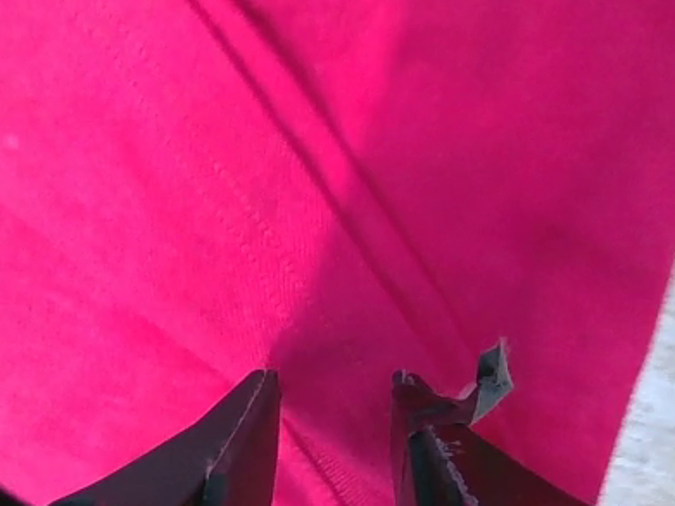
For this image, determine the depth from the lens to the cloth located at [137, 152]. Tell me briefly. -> It's 16 centimeters away.
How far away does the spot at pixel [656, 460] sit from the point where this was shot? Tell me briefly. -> 15 centimeters, roughly.
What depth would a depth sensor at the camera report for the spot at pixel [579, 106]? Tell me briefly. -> The spot at pixel [579, 106] sits about 14 centimeters away.
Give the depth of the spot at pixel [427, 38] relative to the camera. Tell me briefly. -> Maybe 14 centimeters.
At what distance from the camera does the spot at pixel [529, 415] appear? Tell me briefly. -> The spot at pixel [529, 415] sits about 15 centimeters away.
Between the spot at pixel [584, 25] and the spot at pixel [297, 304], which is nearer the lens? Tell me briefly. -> The spot at pixel [584, 25] is closer to the camera.
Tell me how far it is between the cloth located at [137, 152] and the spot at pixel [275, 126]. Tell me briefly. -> About 3 centimeters apart.
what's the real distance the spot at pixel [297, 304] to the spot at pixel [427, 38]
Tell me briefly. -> I'd say 6 centimeters.
